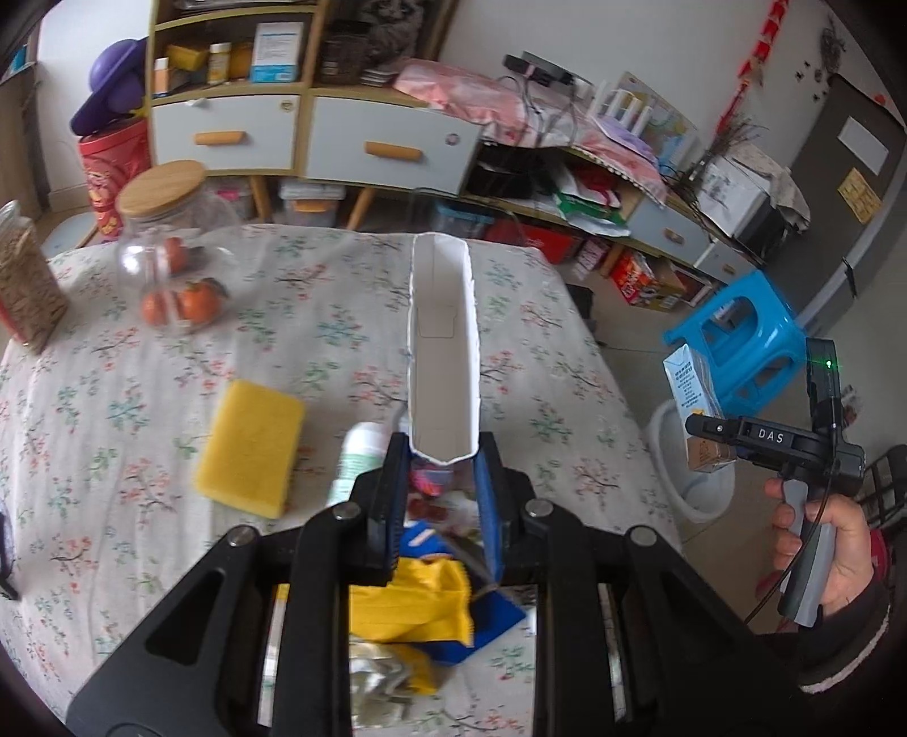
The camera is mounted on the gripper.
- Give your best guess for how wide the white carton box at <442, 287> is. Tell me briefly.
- Close to 2.6 cm.
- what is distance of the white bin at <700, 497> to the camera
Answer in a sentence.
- Its depth is about 39.9 cm.
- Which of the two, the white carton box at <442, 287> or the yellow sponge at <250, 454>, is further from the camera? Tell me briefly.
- The yellow sponge, by depth.
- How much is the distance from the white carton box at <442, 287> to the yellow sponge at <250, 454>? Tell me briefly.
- About 16.1 cm, straight-line.
